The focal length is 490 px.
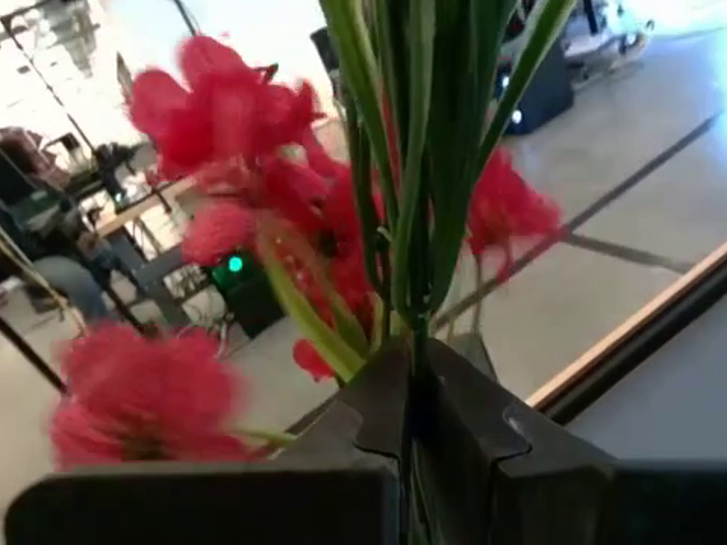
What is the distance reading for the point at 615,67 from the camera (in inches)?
137.67

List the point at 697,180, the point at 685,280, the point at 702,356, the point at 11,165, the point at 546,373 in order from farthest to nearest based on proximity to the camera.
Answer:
the point at 11,165
the point at 697,180
the point at 546,373
the point at 685,280
the point at 702,356

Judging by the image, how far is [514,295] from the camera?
1.872m

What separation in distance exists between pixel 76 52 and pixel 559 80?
3272 millimetres

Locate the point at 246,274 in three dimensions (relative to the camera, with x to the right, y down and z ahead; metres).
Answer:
(-0.631, 0.013, 2.646)

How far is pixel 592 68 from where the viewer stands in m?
3.562

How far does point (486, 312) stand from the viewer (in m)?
1.855

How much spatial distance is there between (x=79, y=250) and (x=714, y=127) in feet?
10.825

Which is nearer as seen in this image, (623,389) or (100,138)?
(623,389)

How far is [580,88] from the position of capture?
3429 mm

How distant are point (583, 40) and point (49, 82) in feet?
12.762

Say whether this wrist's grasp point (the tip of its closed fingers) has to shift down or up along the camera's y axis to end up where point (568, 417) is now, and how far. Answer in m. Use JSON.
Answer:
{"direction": "down", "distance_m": 0.098}

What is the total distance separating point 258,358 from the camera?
257.2 cm

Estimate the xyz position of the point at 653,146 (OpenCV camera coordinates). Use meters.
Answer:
(1.403, -0.612, 2.347)

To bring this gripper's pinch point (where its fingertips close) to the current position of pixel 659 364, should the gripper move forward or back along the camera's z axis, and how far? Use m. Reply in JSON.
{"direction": "forward", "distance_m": 0.296}

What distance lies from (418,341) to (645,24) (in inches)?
178.42

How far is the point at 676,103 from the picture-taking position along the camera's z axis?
8.567 feet

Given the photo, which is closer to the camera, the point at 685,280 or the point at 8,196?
the point at 685,280

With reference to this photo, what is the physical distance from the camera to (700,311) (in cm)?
42.7

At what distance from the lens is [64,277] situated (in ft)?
8.732

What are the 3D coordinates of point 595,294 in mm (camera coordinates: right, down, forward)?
(802, 76, 1678)

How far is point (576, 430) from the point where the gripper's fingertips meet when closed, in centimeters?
33.8

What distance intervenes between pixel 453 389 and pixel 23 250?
2.954 m

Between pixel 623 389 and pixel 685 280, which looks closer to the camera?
pixel 623 389

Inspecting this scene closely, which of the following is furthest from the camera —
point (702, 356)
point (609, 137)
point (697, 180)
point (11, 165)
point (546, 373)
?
point (609, 137)

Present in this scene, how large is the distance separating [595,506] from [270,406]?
88.76 inches

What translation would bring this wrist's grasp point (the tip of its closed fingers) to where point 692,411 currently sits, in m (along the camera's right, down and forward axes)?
(0.234, 0.083, 0.250)
